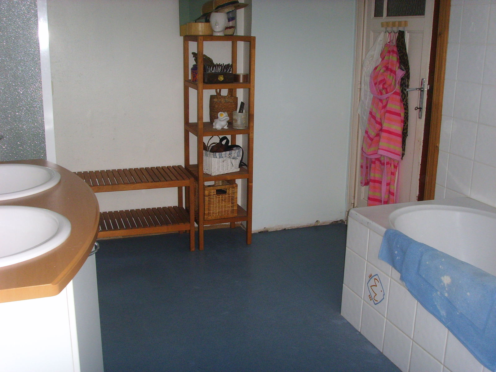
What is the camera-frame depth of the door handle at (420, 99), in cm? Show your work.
Opposite edges: (408, 87), (422, 118)
Actual size across the view: about 20.2 cm
Size in pixels = sqrt((422 - 408)^2 + (118 - 87)^2) = 34 px
Focal length: about 560 px
Depth = focal length * actual size / size in pixels = 560 * 20.2 / 34 = 332.7 cm
